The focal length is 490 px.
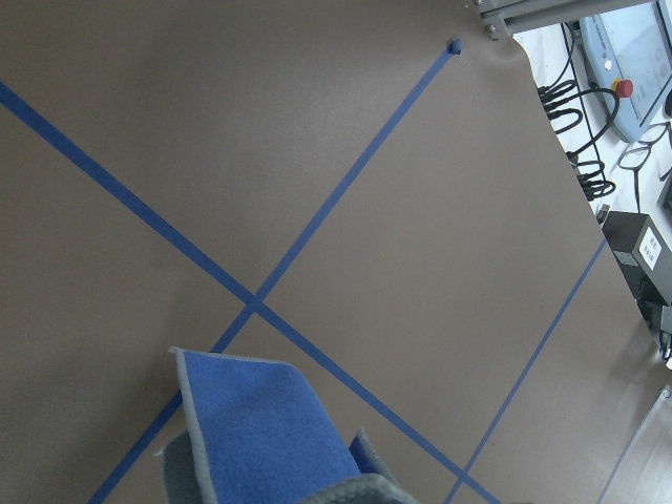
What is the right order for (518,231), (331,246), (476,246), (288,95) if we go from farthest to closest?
(518,231), (476,246), (331,246), (288,95)

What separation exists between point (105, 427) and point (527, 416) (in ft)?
1.812

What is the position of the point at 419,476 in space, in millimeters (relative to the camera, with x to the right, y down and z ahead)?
(97, 260, 574)

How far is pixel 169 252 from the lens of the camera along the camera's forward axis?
14.57 inches

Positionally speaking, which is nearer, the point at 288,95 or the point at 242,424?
the point at 242,424

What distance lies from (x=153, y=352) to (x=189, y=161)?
14.9 centimetres

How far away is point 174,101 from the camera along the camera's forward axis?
0.355 meters

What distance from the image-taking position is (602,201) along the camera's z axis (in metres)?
0.886

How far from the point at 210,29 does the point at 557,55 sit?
0.582m

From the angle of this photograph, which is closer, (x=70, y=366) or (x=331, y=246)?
(x=70, y=366)

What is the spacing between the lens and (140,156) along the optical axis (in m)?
0.348

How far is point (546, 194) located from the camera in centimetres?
62.6

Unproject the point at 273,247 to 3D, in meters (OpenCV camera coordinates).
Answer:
(-0.054, -0.007, 0.418)

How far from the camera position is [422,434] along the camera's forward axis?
566mm

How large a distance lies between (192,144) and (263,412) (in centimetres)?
20.1

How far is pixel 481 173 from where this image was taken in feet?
1.806

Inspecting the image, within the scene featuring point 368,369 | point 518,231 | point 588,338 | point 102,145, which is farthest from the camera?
point 588,338

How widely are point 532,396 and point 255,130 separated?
1.764ft

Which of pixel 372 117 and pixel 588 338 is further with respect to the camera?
pixel 588 338

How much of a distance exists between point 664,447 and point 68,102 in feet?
3.905

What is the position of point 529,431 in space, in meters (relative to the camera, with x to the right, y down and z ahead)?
(0.274, 0.250, 0.693)

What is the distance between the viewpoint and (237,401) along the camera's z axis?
32.0cm

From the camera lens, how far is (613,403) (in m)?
0.828
